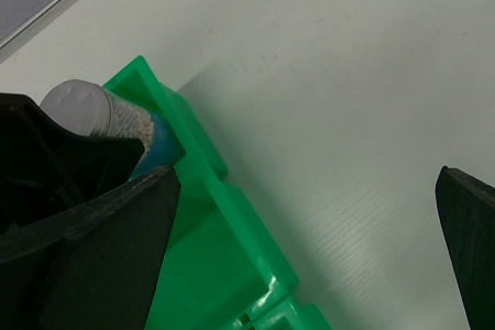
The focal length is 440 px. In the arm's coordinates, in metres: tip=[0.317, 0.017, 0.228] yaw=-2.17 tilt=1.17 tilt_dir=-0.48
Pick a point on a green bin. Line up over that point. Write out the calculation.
Green bin: at (215, 233)
Going straight down, the gripper lands at: (383, 220)
Error right in the picture ≈ -0.153 m
Error up in the picture ≈ -0.009 m
Picture right, in the arm's axes = (cos(yaw), sin(yaw)) = (cos(-2.17), sin(-2.17)) = (-0.564, -0.826)
Picture up, in the arm's axes = (-sin(yaw), cos(yaw)) = (0.826, -0.564)
Move = error right · picture right + error up · picture up = -0.153 · (-0.564, -0.826) + (-0.009) · (0.826, -0.564) = (0.079, 0.131) m
Goal = tip + move = (0.317, 0.017) + (0.079, 0.131) = (0.396, 0.148) m
Distance to move = √(0.079² + 0.131²) = 0.153 m
Lined up to begin with (within 0.02 m)? 0.153 ≥ 0.02, so no
